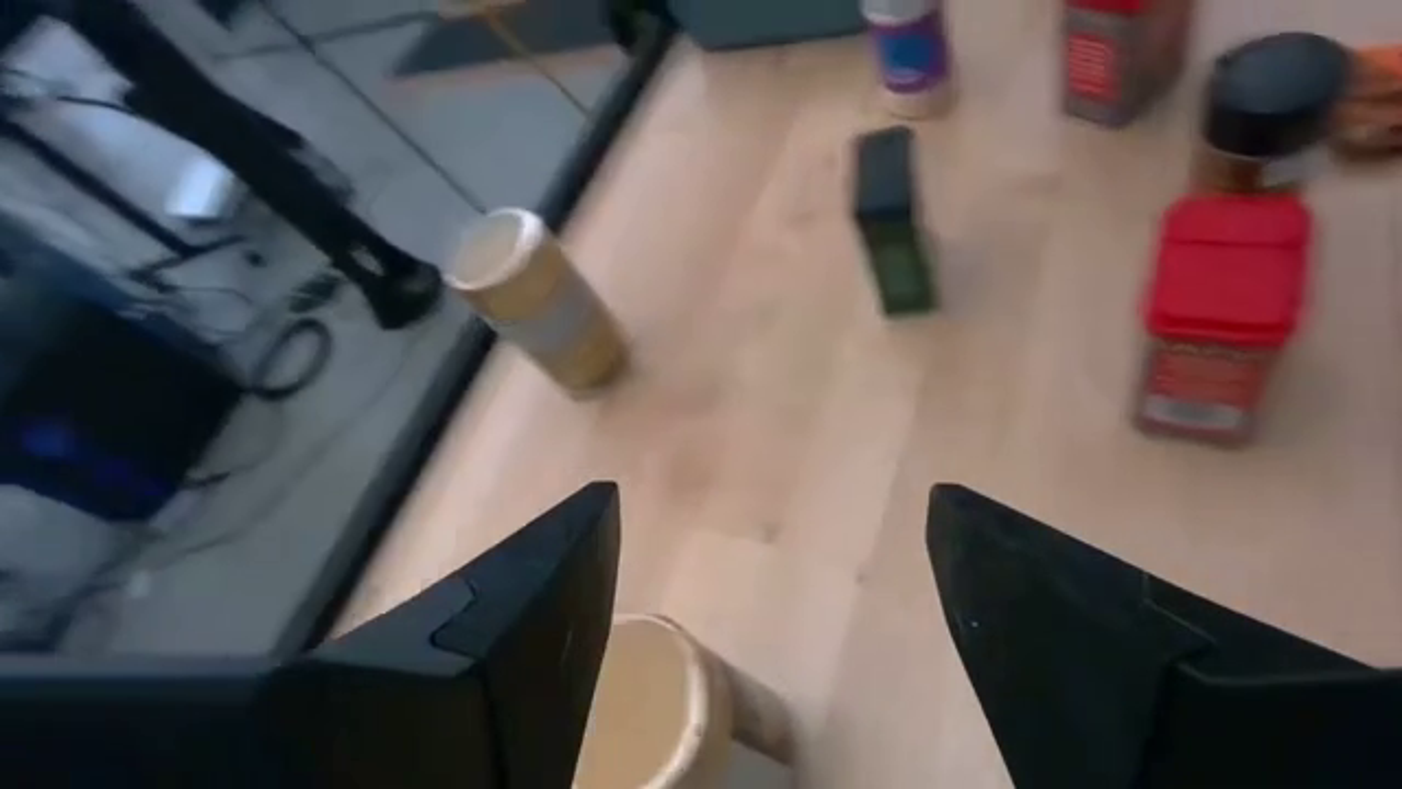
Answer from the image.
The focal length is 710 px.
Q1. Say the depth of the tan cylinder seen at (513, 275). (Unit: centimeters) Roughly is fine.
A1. approx. 37 cm

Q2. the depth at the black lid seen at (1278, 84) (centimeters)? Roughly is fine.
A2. approx. 25 cm

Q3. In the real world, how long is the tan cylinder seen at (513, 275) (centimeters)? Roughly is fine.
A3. approx. 12 cm

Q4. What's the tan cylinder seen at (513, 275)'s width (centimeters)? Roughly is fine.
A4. approx. 5 cm

